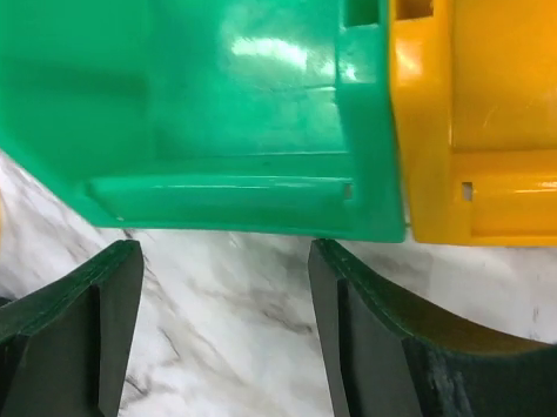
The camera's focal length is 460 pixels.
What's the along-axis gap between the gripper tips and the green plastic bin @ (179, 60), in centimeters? 8.4
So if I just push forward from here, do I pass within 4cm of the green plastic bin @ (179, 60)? Yes
